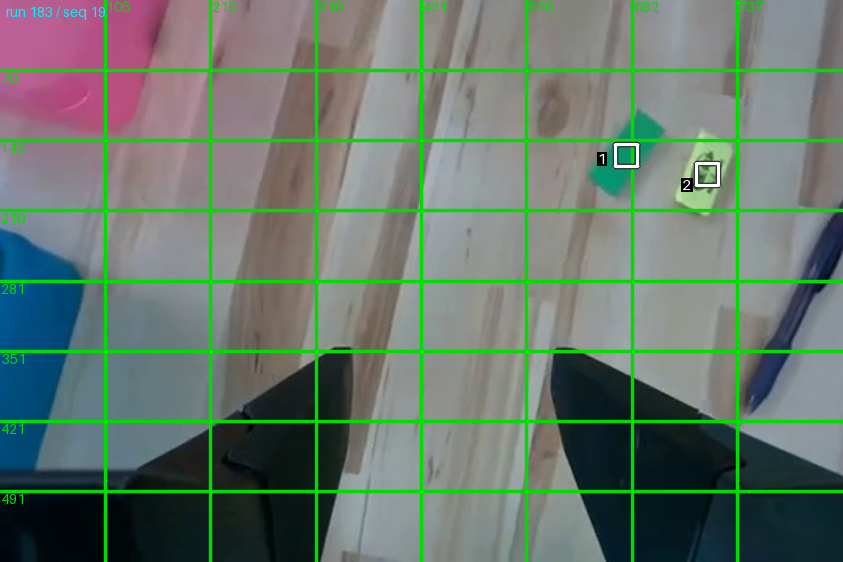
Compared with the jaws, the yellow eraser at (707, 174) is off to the right.
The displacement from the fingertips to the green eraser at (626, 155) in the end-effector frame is 4.4 inches right, 1.0 inches up and 8.1 inches forward.
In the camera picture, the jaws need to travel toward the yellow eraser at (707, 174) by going up.
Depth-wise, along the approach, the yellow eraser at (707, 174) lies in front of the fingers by 8.0 inches.
